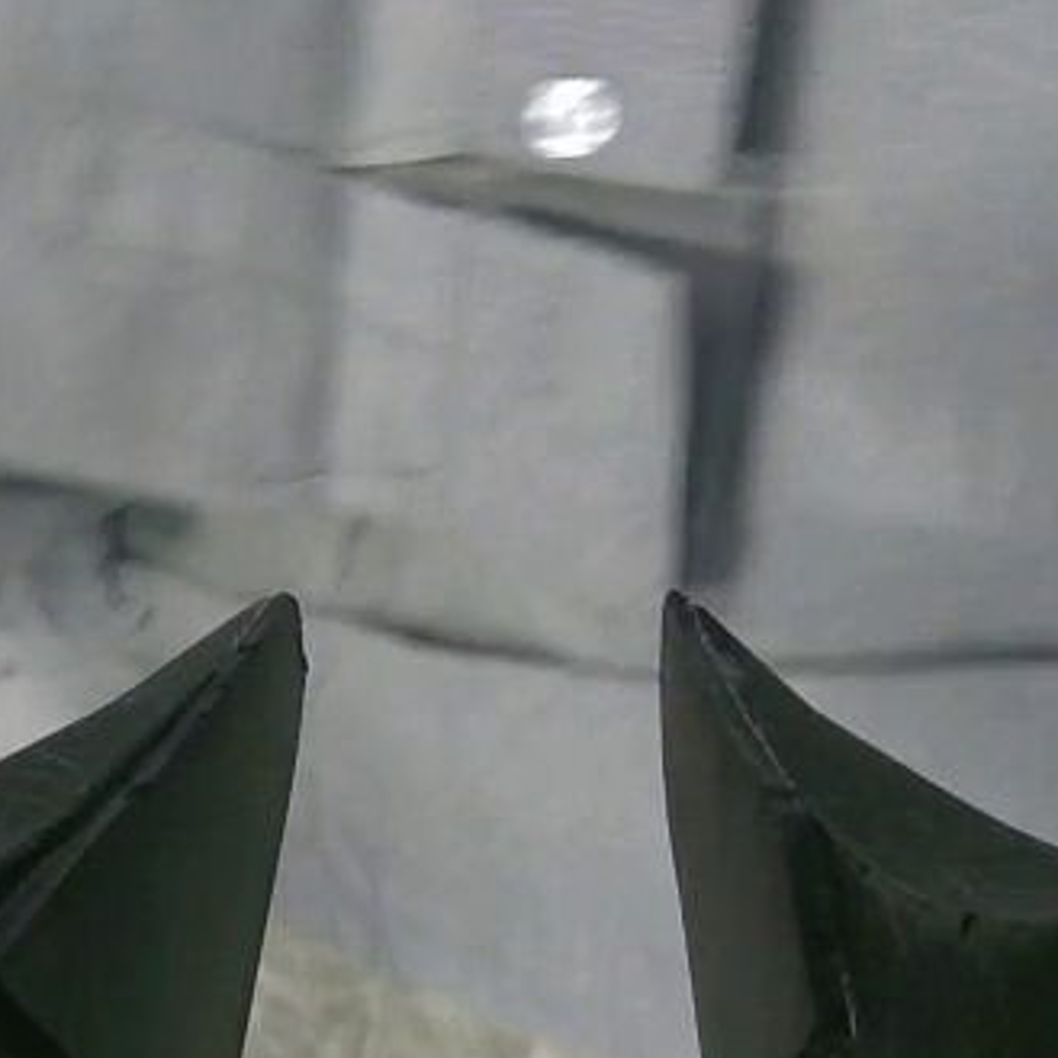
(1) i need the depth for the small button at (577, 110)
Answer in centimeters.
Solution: approximately 20 cm
